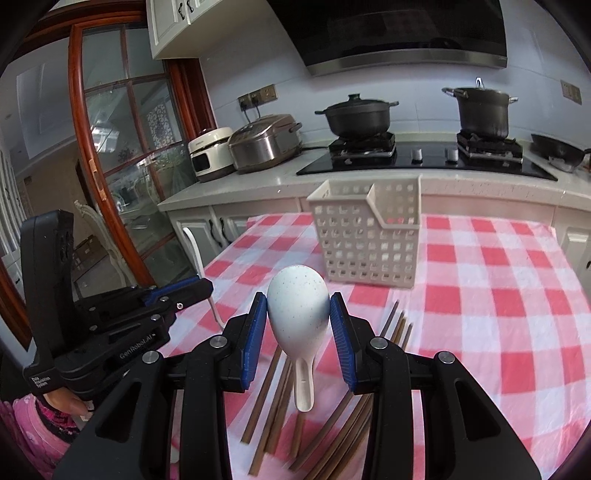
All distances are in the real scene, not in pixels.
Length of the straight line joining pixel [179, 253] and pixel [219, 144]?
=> 75.9 cm
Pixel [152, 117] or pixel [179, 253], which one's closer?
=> pixel [152, 117]
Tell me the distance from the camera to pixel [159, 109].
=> 104.7 cm
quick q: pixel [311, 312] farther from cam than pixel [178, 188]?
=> no
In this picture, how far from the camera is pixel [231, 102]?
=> 114.5 cm
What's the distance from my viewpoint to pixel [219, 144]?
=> 96.9 cm
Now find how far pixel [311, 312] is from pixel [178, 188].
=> 158.5 cm
